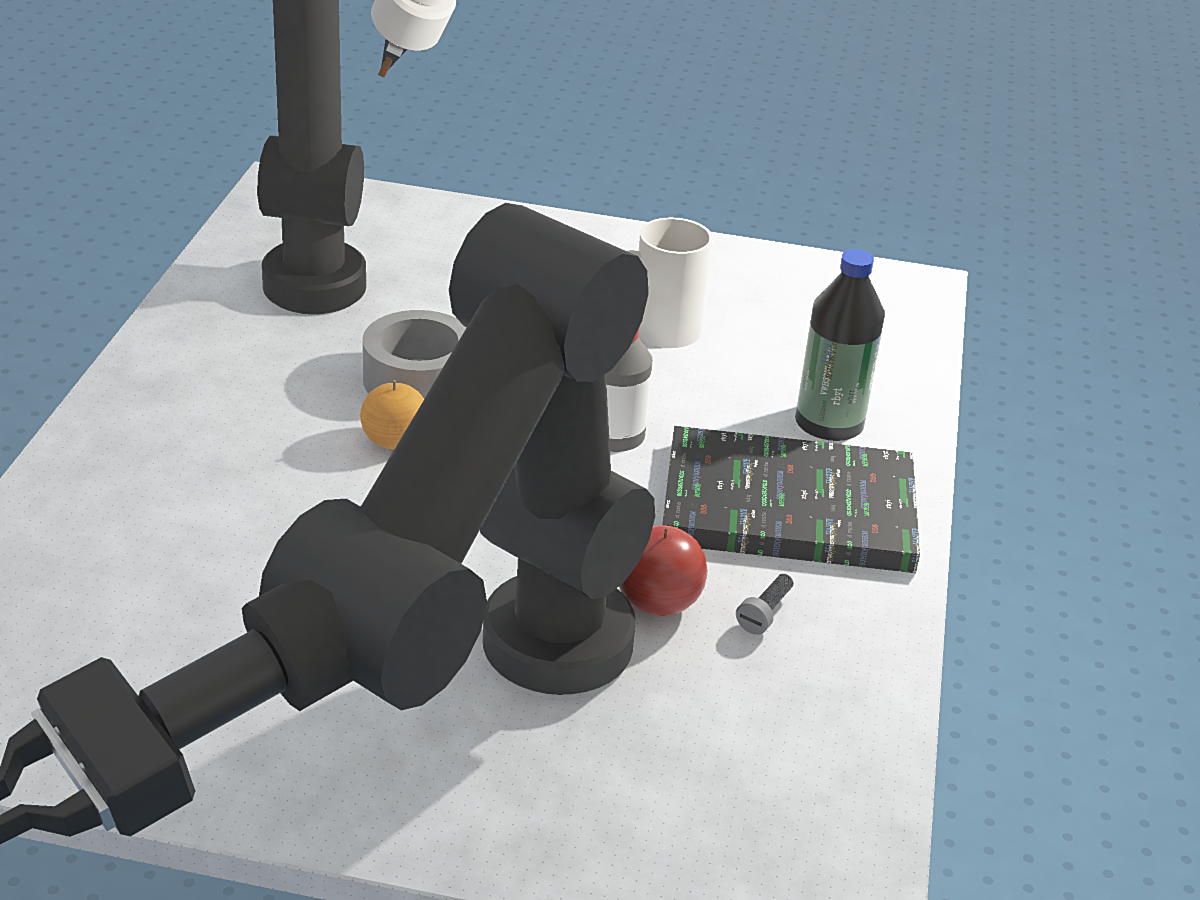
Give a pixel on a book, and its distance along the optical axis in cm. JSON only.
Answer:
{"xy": [794, 498], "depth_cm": 162.4}

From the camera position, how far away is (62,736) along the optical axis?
1012mm

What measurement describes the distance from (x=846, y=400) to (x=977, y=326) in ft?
5.234

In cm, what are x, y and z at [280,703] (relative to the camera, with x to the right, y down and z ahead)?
(-24.8, 19.7, 140.0)

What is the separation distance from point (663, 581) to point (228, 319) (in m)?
0.620

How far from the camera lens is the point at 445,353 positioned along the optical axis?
5.881 ft

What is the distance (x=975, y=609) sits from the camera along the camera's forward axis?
259.3 centimetres

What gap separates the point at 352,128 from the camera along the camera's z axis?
146.09 inches

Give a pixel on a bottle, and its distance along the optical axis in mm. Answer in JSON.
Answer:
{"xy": [841, 352], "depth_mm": 1681}

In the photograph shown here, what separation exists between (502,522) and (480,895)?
0.281 metres

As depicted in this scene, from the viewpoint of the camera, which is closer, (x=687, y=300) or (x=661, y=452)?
(x=661, y=452)

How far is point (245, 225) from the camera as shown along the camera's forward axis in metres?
2.003

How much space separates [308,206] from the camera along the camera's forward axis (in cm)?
180.0

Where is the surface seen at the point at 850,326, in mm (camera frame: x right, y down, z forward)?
(231, -114, 1665)

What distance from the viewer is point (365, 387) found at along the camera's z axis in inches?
69.09

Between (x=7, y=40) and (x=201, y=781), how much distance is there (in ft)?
9.931

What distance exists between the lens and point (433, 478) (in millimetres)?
1108

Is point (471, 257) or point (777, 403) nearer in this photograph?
point (471, 257)

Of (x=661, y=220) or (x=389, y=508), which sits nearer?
(x=389, y=508)
